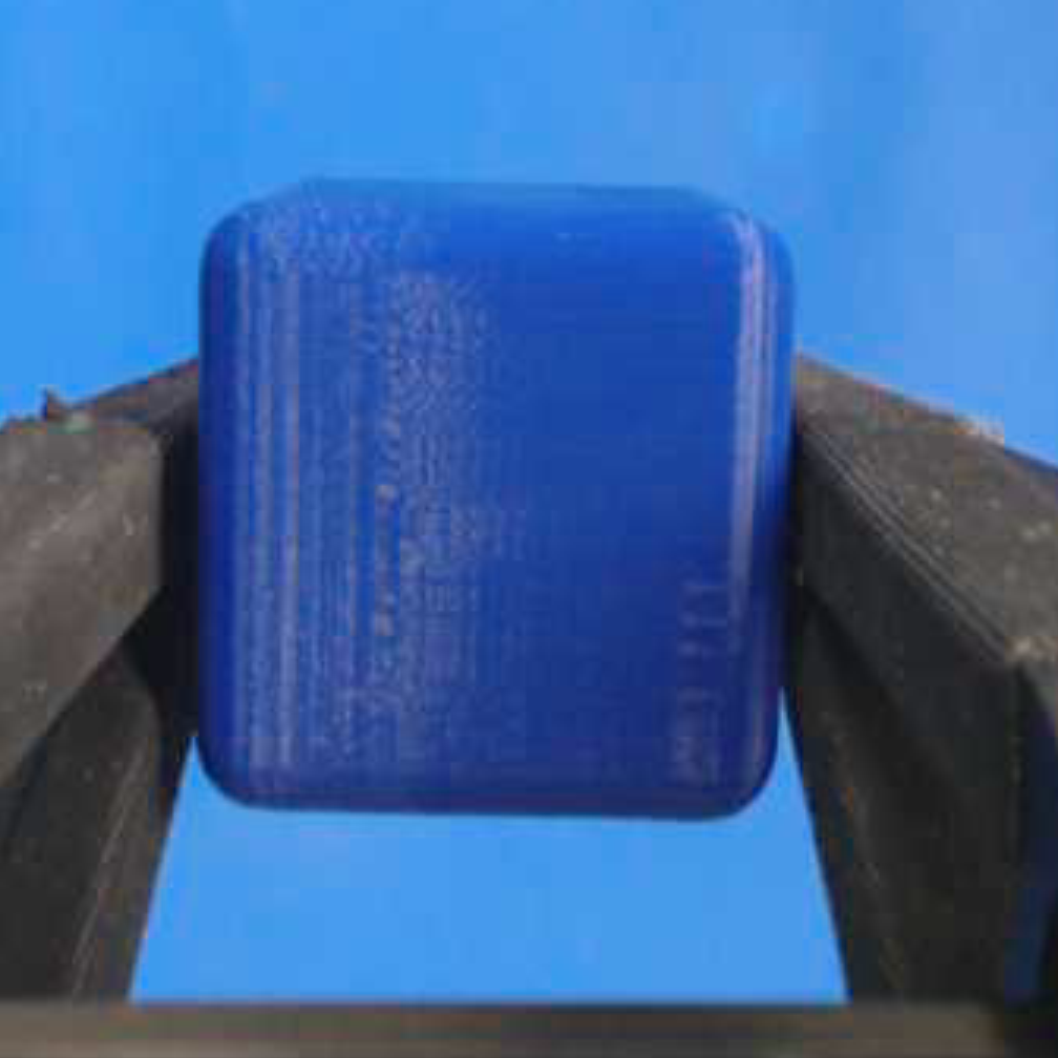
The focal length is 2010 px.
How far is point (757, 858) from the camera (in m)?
0.365
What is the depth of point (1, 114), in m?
0.346
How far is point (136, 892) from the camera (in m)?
0.134
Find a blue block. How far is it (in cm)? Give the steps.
Position in the image: (492, 492)
Opposite edges: (204, 492), (786, 507)
Apparent span = sqrt((786 - 204)**2 + (507 - 492)**2) = 582 px
Actual span ~ 3.7 cm
Depth = focal length * actual span / apparent span = 2010 * 3.7 / 582 = 12.8 cm
